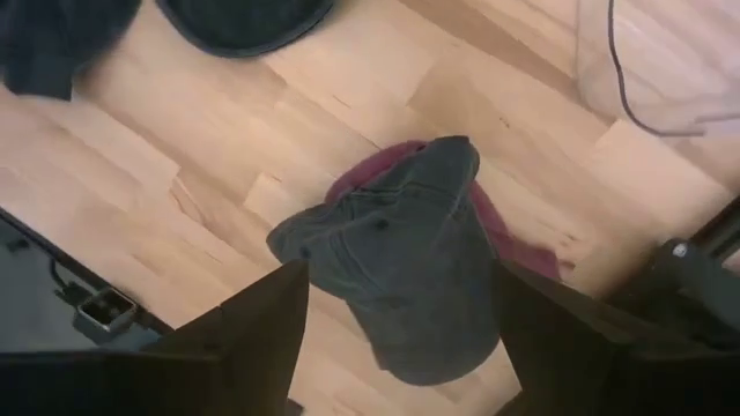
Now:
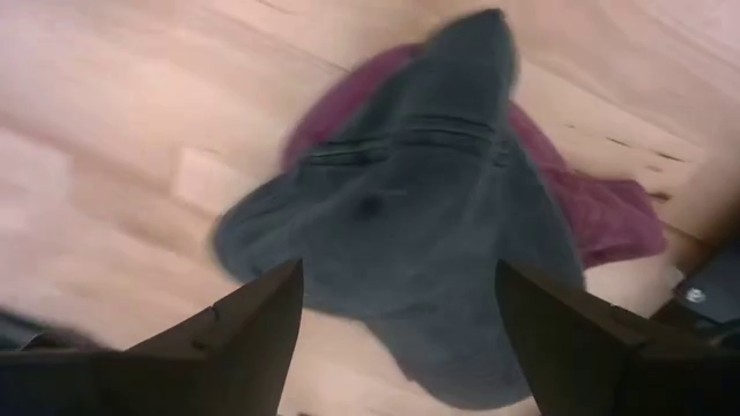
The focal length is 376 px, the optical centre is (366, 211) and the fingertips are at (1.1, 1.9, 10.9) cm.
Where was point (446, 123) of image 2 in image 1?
[432, 190]
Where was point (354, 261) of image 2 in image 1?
[365, 256]
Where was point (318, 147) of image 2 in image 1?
[353, 190]
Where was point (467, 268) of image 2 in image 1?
[431, 278]
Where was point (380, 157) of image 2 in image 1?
[391, 201]
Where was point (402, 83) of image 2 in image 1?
[410, 164]
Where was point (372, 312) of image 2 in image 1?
[360, 298]
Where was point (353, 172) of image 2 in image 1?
[372, 207]
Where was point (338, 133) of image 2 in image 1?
[368, 184]
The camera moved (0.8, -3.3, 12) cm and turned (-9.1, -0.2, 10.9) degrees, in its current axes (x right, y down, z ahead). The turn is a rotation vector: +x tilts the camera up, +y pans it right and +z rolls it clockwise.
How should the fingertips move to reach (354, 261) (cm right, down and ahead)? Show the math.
Match in image 1: (365, 256)
Lens distortion: small
Without the rotation = (365, 256) rotated by (9.1, 0.2, -10.9) degrees = (369, 196)
Shift in y = 196 - 261 = -65 px
Pixels from centre = 196 - 211 = -15 px
Depth = (focal length · move down - pixels from centre · move ahead) / shift = (376 · (-3.3) - (-15) · 12) / (-65) = (-1240.8 - (-180)) / (-65) = -1060.8 / (-65) = 16.3 cm
Right of the camera = (x - centre x) · depth / focal length = (354 - 366) · 16.3 / 376 = -0.5 cm
Down from the camera = (y - centre y) · depth / focal length = (261 - 211) · 16.3 / 376 = 2.2 cm
Offset = (right, down, depth) - fingertips = (-0.5, 2.2, 16.3) - (1.1, 1.9, 10.9) = (-1.6, 0.3, 5.4) cm
Between the fingers? no
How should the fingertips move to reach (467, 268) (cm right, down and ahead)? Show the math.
Match in image 1: (431, 278)
Lens distortion: small
Without the rotation = (431, 278) rotated by (9.1, 0.2, -10.9) degrees = (437, 205)
Shift in y = 205 - 268 = -63 px
Pixels from centre = 205 - 211 = -6 px
Depth = (focal length · move down - pixels from centre · move ahead) / shift = (376 · (-3.3) - (-6) · 12) / (-63) = (-1240.8 - (-72)) / (-63) = -1168.8 / (-63) = 18.6 cm
Right of the camera = (x - centre x) · depth / focal length = (467 - 366) · 18.6 / 376 = 5.0 cm
Down from the camera = (y - centre y) · depth / focal length = (268 - 211) · 18.6 / 376 = 2.8 cm
Offset = (right, down, depth) - fingertips = (5.0, 2.8, 18.6) - (1.1, 1.9, 10.9) = (3.9, 0.9, 7.7) cm
Between the fingers? no
